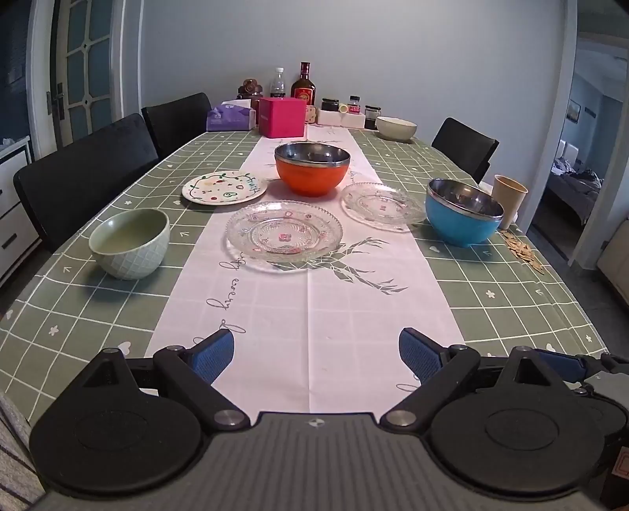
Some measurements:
camera distance: the spot at x=555, y=333 less than the spot at x=155, y=96? Reply YES or NO.
YES
Could you tell me how far apart the spot at x=434, y=50 and the spot at x=216, y=245 really are? Reply in plain English.
About 121.4 centimetres, straight-line.
Not the pixel distance, the real one: how far is the spot at x=555, y=333 from the spot at x=403, y=285? Reply in plain English.
That's roughly 21.4 centimetres.
